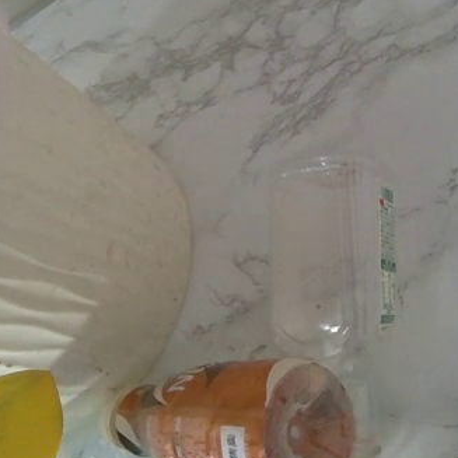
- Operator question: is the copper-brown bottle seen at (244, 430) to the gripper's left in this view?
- yes
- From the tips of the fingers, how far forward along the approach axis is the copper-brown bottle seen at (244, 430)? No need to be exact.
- 8 centimeters
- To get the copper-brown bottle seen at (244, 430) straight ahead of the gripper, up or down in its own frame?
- down
